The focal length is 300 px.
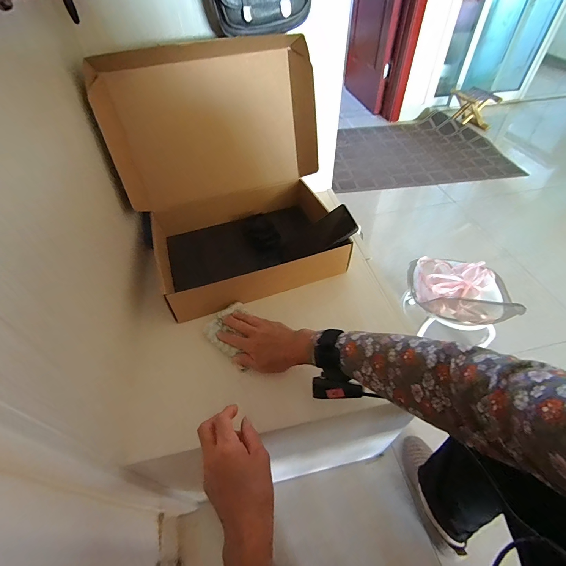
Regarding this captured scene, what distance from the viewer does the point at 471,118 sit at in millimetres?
2131

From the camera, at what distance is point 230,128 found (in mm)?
670

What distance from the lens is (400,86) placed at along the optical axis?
2166mm

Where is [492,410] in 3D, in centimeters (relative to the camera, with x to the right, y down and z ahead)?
(17.4, 10.6, 25.2)

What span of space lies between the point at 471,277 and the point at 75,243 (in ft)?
3.359

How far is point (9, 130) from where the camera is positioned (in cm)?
31.8

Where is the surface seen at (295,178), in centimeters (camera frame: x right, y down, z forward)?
(3.0, -25.5, 74.3)

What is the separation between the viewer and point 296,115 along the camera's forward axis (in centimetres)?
64.4

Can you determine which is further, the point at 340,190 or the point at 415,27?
the point at 415,27

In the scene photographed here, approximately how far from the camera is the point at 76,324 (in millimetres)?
373

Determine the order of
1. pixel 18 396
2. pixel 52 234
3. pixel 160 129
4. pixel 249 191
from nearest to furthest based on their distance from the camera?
pixel 18 396, pixel 52 234, pixel 160 129, pixel 249 191

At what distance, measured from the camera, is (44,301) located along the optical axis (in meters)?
0.321

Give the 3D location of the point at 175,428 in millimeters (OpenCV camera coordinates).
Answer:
(-170, 228, 478)

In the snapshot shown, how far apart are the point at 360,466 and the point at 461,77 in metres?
2.699

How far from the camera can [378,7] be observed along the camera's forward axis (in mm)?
2141

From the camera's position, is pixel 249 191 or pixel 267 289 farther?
pixel 249 191

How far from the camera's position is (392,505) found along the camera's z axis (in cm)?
72.5

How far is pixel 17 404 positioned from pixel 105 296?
0.215 metres

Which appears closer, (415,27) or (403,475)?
(403,475)

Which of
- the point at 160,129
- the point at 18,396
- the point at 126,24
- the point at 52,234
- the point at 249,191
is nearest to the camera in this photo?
the point at 18,396

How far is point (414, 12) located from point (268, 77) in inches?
74.75

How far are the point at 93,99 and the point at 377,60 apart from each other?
244.5 centimetres

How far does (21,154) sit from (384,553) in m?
0.966
